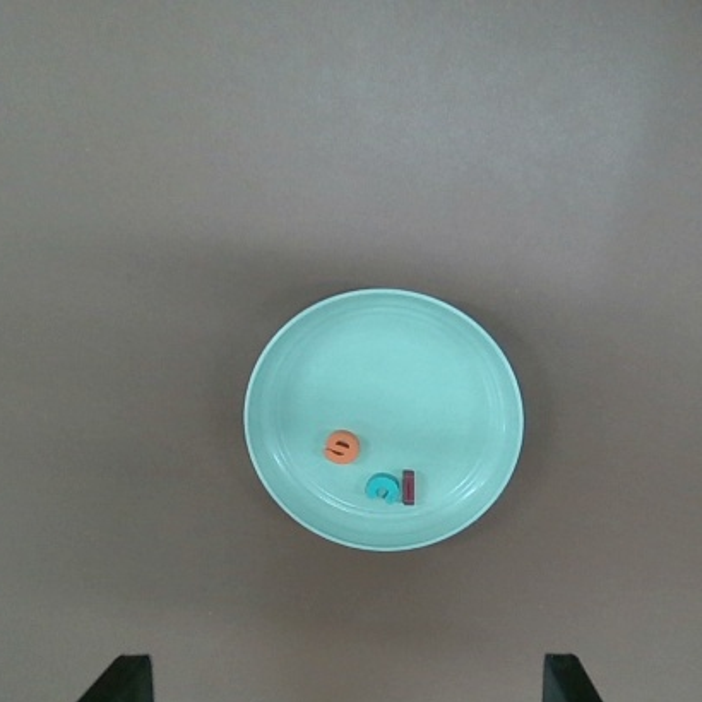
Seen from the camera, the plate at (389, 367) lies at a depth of 47.9 centimetres.
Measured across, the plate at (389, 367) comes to 19.7 centimetres.
